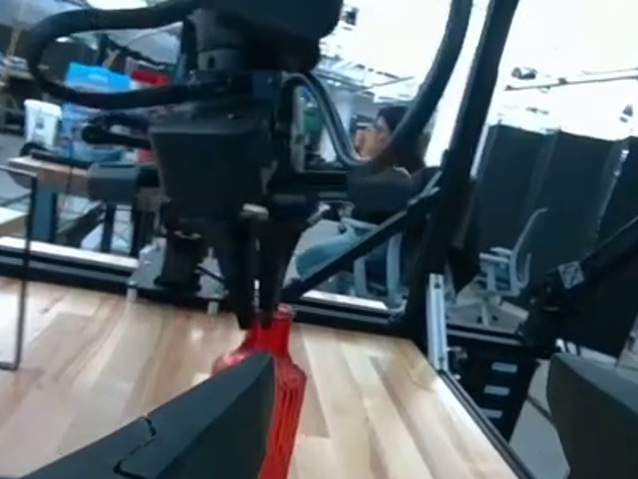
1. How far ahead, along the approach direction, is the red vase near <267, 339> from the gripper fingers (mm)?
189
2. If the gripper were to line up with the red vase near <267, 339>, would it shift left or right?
left
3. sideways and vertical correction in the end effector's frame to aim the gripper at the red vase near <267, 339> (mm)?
left: 75 / down: 82
